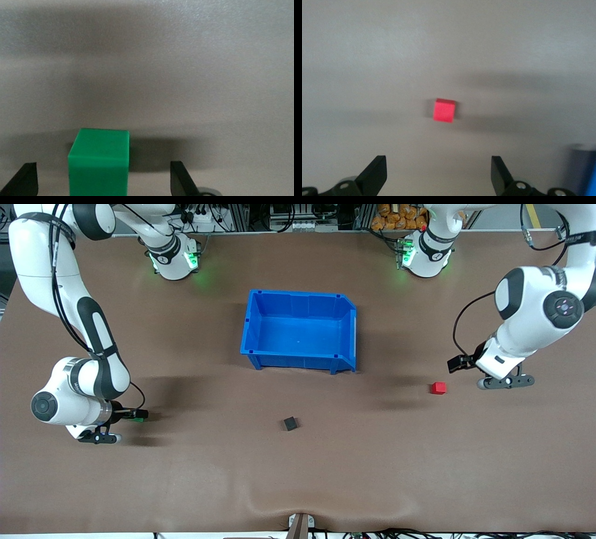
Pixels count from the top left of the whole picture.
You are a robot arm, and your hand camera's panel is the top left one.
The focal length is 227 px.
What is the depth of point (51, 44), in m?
0.146
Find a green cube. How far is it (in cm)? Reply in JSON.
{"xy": [100, 153], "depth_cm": 13.4}
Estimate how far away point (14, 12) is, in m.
0.141
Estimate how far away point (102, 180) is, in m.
0.132
